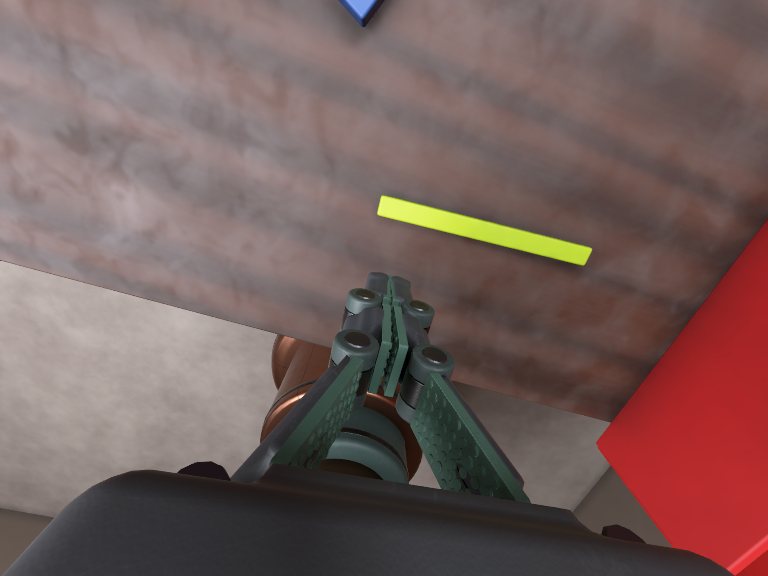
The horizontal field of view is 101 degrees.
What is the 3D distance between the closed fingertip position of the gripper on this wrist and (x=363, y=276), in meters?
0.109

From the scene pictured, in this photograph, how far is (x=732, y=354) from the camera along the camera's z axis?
0.840 feet

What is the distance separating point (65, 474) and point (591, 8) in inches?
86.25

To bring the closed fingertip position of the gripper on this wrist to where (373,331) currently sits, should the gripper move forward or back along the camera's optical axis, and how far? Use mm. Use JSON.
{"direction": "back", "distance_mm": 48}

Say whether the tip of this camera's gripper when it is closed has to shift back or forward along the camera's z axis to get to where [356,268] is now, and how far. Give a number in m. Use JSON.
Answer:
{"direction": "forward", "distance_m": 0.103}

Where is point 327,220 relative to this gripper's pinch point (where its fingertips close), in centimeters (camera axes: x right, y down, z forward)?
(-4.7, -6.5, 8.8)

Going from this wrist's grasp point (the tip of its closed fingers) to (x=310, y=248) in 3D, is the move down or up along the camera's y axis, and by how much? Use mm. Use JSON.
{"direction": "up", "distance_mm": 43}

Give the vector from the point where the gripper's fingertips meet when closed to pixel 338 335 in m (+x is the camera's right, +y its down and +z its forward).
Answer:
(-0.016, 0.006, -0.061)

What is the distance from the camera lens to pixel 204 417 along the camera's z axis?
4.209 ft

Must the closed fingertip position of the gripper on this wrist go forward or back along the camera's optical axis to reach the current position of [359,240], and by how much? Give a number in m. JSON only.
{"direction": "forward", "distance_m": 0.094}

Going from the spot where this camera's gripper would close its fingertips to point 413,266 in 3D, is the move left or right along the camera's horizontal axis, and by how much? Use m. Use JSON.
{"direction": "right", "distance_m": 0.025}

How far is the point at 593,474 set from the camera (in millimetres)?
1428

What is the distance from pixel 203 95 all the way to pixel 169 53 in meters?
0.030

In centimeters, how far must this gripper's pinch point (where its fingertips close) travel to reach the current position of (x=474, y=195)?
13.7

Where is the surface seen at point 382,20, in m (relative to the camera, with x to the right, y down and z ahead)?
(-0.001, -0.177, 0.209)

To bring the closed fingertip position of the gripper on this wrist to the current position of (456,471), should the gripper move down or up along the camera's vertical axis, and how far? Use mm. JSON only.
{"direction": "down", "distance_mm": 40}

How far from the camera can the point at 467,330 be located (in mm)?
297

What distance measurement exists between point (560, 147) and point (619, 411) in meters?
0.281

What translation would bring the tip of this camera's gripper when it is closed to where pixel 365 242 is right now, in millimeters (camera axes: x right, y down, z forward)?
(-16, -48, 95)

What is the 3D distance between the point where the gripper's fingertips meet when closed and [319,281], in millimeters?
123
